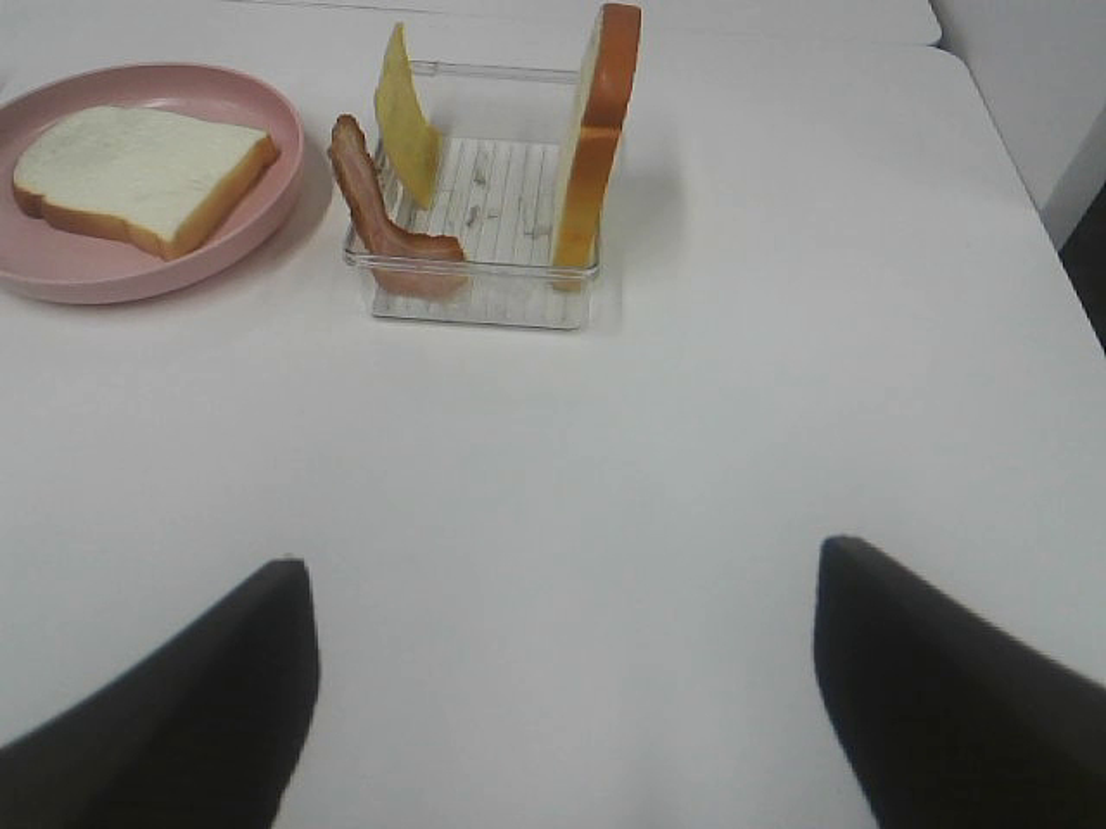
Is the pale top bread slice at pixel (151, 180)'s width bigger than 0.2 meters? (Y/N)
N.
